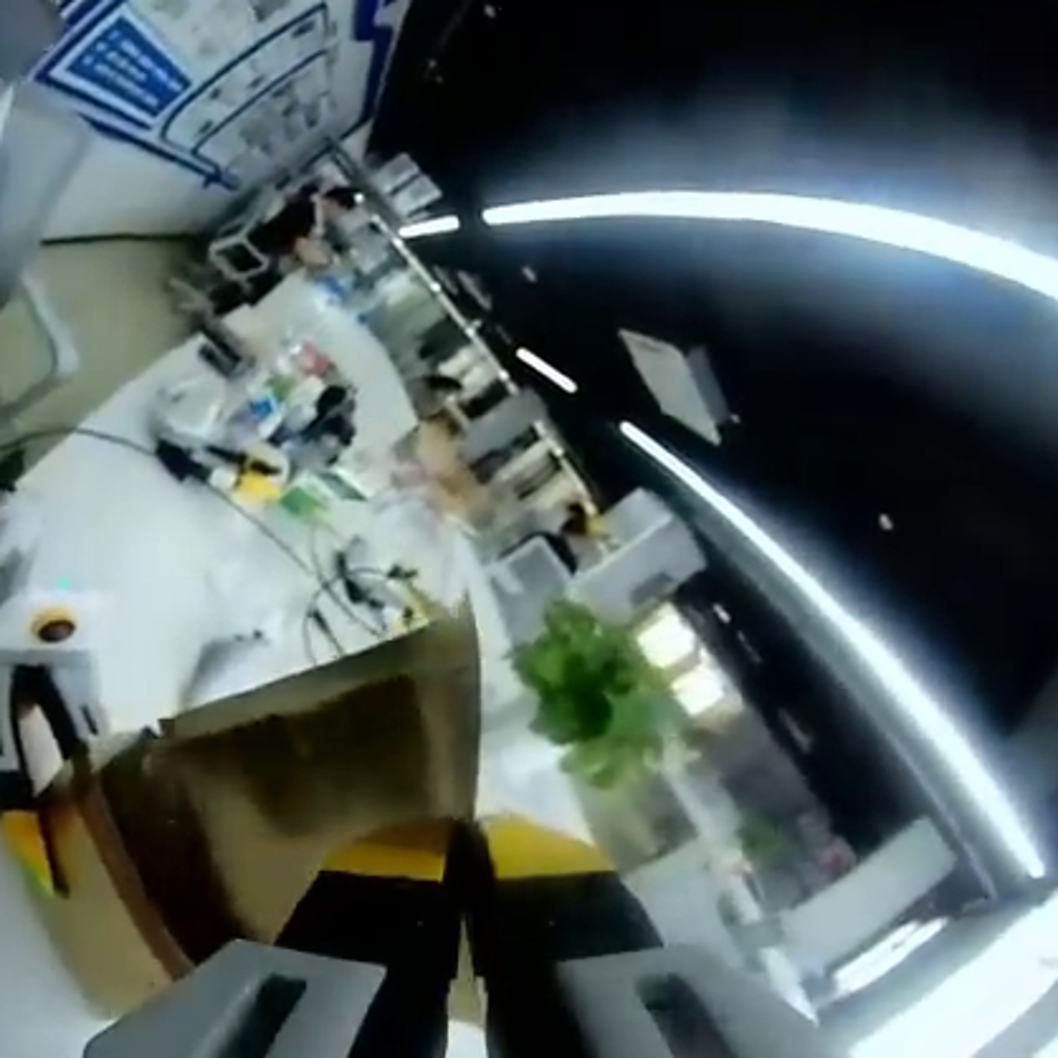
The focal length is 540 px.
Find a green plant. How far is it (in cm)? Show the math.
Location: (601, 692)
Opposite edges: (537, 731), (643, 657)
Size in the image = √((643 − 537)² + (731 − 657)²) = 129 px
Actual size ≈ 21.9 cm
Depth = focal length × actual size / size in the image = 540 × 21.9 / 129 = 91.7 cm
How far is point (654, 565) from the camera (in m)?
5.445
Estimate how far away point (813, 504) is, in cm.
325.2
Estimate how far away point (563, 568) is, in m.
3.281
